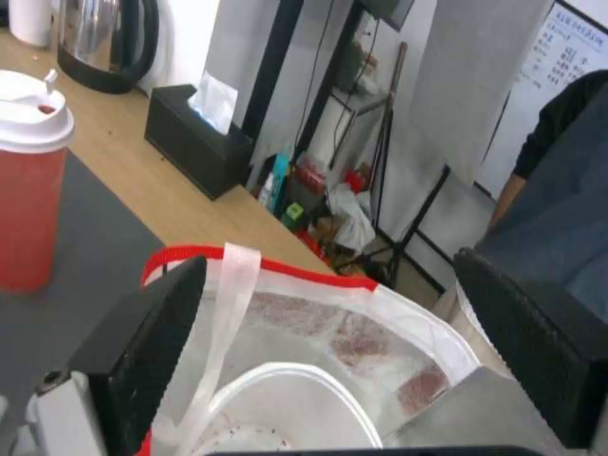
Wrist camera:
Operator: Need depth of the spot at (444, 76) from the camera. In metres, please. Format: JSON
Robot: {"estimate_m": 1.480}
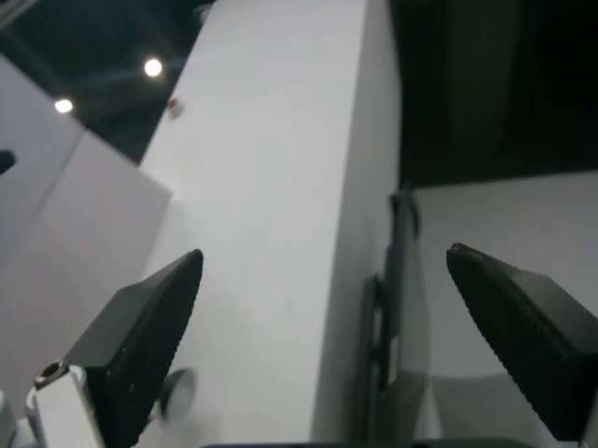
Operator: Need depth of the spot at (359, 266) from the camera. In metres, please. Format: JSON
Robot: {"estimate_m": 1.077}
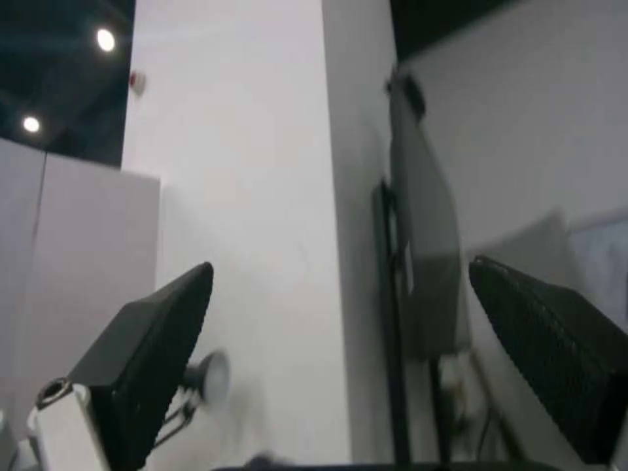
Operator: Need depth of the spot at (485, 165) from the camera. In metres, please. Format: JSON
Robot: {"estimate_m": 2.202}
